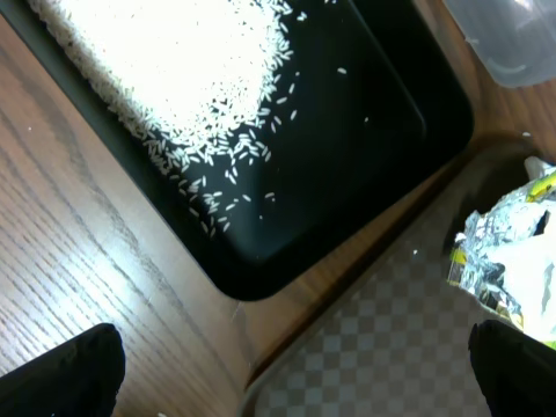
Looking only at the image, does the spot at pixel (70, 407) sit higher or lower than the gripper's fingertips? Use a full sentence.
In the image, the spot at pixel (70, 407) appears lower than the gripper's fingertips.
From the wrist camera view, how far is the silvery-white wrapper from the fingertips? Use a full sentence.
The distance from the fingertips to the silvery-white wrapper is 22.0 cm.
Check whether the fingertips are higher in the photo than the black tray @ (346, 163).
No.
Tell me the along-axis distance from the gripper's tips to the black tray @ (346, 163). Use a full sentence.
Ignoring sideways offset, the black tray @ (346, 163) is ahead of the fingertips along the gripper's pointing direction by 17.0 cm.
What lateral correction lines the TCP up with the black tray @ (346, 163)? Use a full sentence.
Measured sideways from the fingers, the position of the black tray @ (346, 163) is 3.5 cm to the right.
